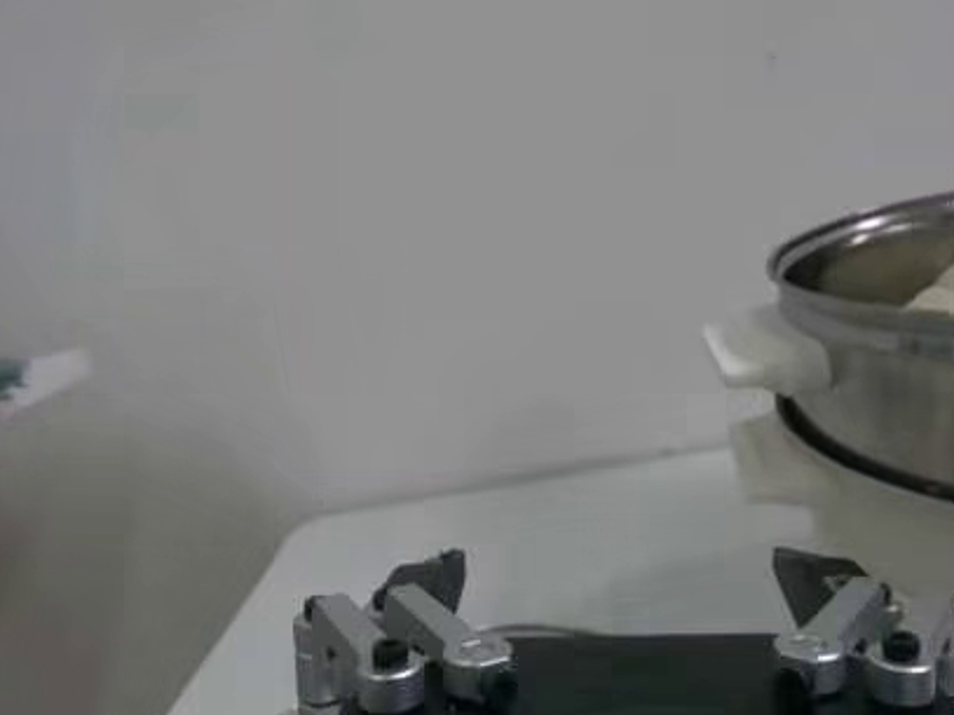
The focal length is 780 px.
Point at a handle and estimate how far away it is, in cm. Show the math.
Location: (769, 355)
Edges: (719, 372), (812, 340)
Size in the image = √((812 - 719)² + (372 - 340)²) = 98 px
Real size ≈ 4.1 cm
Depth = focal length × real size / size in the image = 780 × 4.1 / 98 = 32.6 cm
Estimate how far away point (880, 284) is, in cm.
44.8
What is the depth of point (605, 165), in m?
0.636
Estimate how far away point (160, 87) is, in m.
0.616
